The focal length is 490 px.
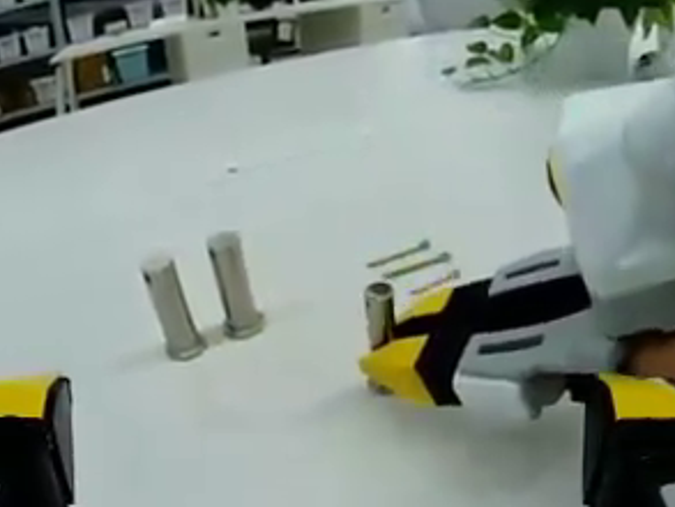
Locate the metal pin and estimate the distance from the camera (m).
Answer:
[378,309], 0.220 m

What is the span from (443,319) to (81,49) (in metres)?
3.197

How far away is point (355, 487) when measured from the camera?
0.201m

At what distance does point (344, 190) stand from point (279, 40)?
368.2 centimetres

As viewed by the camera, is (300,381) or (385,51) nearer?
(300,381)

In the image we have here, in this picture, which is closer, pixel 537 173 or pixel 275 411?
pixel 275 411

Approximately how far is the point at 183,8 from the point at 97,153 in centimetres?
450.1

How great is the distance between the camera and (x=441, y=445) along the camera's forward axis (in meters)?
0.215

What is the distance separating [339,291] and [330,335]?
43 millimetres

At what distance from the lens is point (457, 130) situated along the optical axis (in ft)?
1.866

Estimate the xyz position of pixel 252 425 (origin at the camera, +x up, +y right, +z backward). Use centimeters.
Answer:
(-8.8, -4.2, -23.6)

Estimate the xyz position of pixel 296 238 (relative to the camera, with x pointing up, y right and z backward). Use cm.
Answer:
(1.2, -3.3, -38.9)

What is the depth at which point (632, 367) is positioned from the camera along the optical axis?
135mm

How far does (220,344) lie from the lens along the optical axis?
11.37 inches

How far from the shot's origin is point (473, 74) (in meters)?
0.794

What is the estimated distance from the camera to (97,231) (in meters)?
0.426

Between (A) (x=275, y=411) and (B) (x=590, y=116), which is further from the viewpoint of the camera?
(A) (x=275, y=411)

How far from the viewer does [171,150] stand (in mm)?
609
